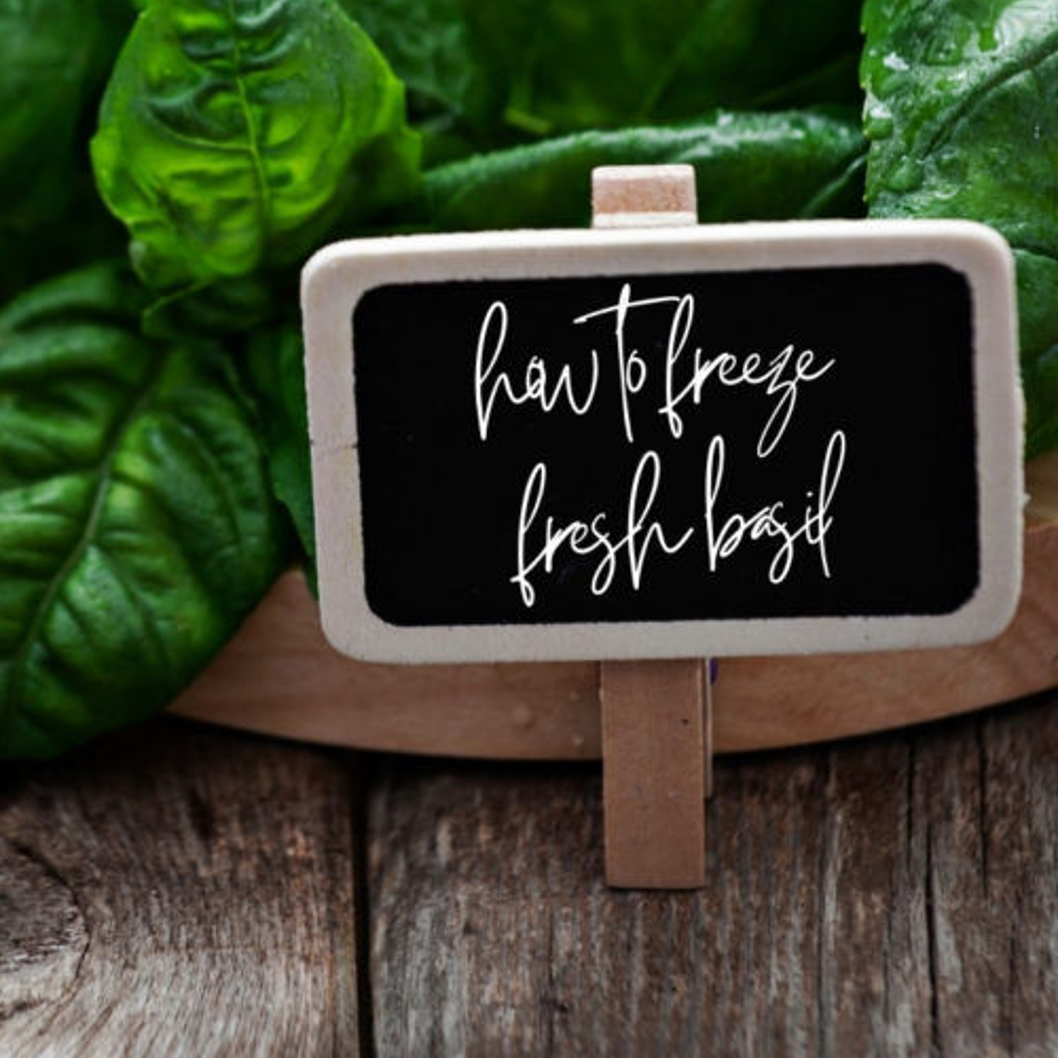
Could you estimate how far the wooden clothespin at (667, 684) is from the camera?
40.7 cm
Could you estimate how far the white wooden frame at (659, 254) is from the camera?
38.9 cm
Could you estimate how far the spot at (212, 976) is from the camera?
41.3 cm
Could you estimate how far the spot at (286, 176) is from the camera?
41.1 cm
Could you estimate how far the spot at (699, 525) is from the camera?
39.7 cm
